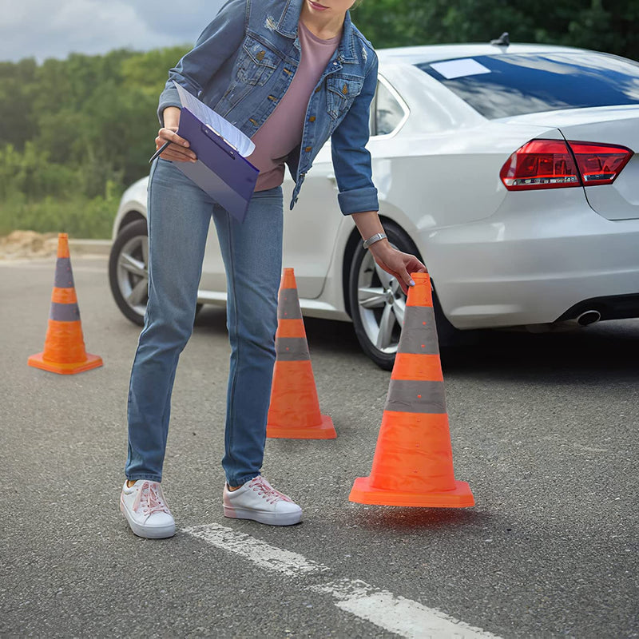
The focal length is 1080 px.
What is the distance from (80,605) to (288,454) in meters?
1.63

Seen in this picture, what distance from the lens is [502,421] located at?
15.4ft

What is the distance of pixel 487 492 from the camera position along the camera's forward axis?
3768 mm

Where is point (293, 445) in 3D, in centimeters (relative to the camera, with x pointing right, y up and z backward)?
(-11, -53, -454)

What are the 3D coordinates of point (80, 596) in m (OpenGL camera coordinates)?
(-0.64, -0.74, -2.91)

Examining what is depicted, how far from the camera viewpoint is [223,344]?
273 inches

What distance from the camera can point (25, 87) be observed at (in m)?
46.2

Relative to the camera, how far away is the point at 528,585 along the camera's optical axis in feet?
9.49

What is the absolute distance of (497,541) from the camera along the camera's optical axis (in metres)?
3.25

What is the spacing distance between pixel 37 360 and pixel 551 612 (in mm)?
4314

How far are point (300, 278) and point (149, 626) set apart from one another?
3614 mm

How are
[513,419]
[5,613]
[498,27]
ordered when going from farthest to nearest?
[498,27], [513,419], [5,613]

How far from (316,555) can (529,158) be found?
2.44 meters

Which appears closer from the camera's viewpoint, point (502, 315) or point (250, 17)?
point (250, 17)

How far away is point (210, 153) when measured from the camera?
3027mm

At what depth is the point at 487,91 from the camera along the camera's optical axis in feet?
18.2

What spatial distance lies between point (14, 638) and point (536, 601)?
4.30 ft

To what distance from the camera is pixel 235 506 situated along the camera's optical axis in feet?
11.6

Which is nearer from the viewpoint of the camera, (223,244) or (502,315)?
(223,244)

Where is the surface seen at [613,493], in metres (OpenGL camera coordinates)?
(1.00, -0.59, -3.68)

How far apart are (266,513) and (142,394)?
552 mm

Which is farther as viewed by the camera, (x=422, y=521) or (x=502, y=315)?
(x=502, y=315)

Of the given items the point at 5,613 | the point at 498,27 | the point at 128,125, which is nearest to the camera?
the point at 5,613
